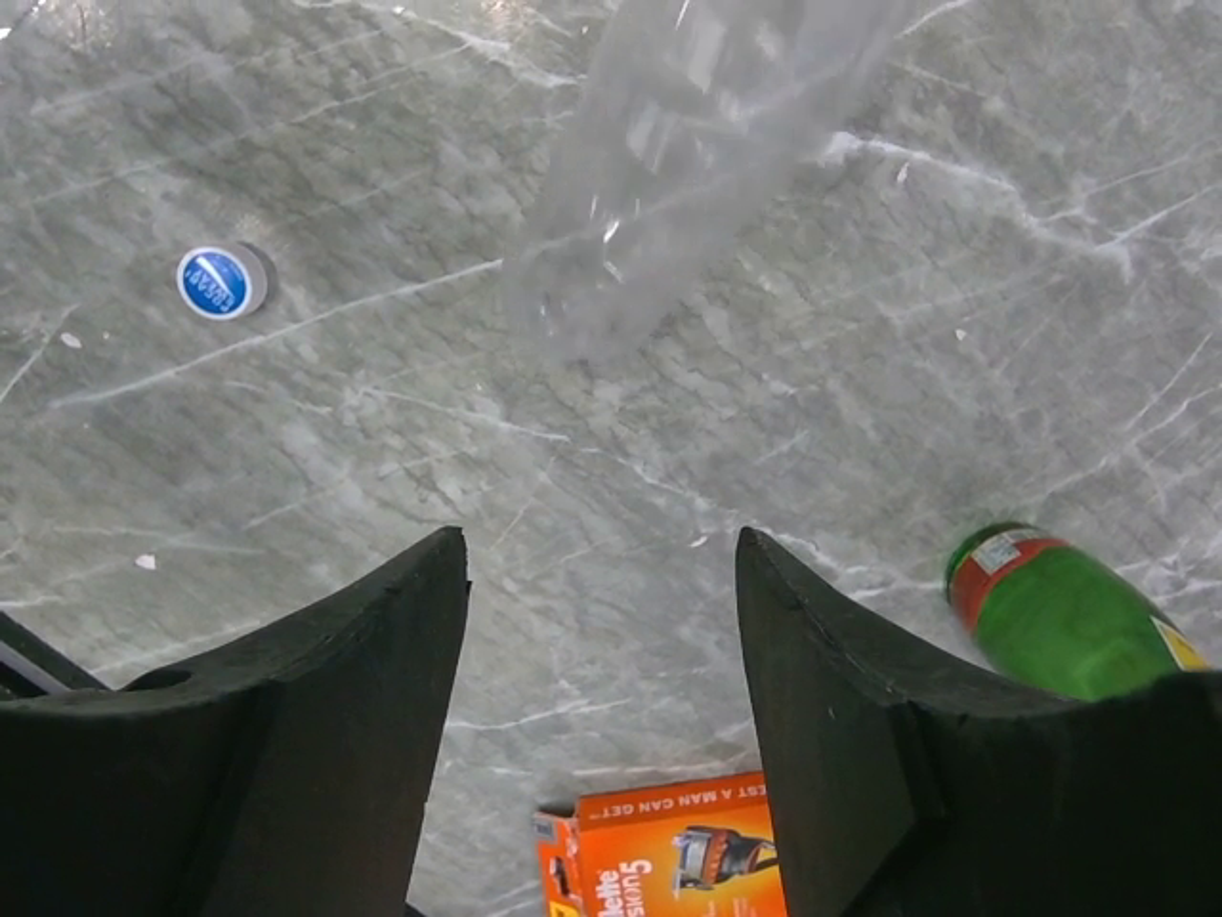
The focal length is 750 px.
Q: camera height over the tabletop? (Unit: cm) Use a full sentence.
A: The lens's height over the tabletop is 32.5 centimetres.
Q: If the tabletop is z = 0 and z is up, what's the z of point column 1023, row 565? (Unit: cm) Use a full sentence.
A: Measured up from the tabletop, point column 1023, row 565 is at 4.3 centimetres.
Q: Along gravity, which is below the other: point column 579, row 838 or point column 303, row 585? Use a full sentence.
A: The one that's lower is point column 303, row 585.
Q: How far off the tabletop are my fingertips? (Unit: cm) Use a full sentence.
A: The fingertips are 19.2 centimetres off the tabletop.
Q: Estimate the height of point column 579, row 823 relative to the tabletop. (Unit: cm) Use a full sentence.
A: Measured up from the tabletop, point column 579, row 823 is at 1.7 centimetres.
